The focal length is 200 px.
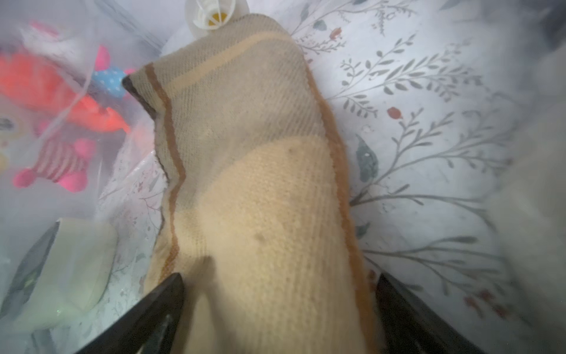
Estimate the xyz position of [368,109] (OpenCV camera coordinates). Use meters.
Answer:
(0.063, -0.042, 0.140)

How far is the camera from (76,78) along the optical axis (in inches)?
17.42

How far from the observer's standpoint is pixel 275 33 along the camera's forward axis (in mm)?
144

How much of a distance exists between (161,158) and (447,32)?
0.205 meters

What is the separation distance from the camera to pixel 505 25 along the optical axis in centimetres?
10.9

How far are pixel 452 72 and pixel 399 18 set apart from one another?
64 millimetres

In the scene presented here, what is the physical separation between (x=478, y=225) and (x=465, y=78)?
3.04 inches

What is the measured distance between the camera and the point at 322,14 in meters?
0.206

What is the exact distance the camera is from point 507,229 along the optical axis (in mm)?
84

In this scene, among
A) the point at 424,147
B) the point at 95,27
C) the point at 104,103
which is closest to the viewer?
the point at 424,147

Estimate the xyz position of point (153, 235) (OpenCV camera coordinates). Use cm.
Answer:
(-16.6, 7.5, 25.9)

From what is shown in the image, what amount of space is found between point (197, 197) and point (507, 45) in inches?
7.28

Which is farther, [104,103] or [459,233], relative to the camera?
[104,103]

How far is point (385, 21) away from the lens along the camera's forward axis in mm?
156

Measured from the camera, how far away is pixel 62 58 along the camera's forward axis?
420mm

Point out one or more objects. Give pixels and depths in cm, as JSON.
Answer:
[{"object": "scarf", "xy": [260, 184], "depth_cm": 8.4}, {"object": "white valve cap", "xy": [214, 12], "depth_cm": 19.5}]

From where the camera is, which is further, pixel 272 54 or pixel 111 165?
pixel 111 165

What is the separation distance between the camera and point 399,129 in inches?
4.90
